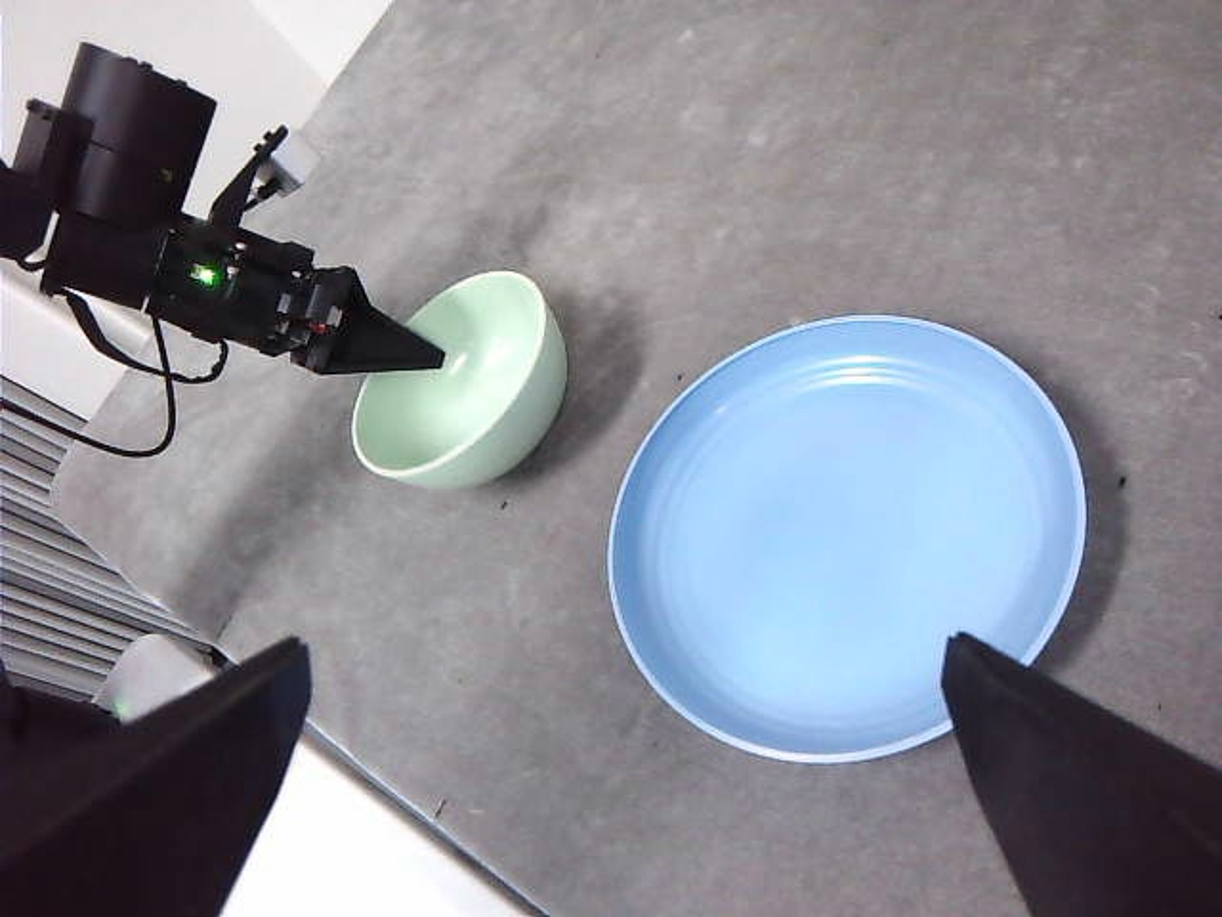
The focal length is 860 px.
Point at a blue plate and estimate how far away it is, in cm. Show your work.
Position in the image: (850, 537)
Edges: (657, 693), (1034, 381)
Apparent size = √((1034 - 657)² + (693 - 381)²) = 489 px
Physical size ≈ 19.5 cm
Depth = focal length × physical size / apparent size = 860 × 19.5 / 489 = 34.3 cm
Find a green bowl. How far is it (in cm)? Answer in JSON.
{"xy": [468, 383], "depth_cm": 52.5}
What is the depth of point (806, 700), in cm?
34.4
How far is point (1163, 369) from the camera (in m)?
0.347
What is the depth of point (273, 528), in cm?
56.5
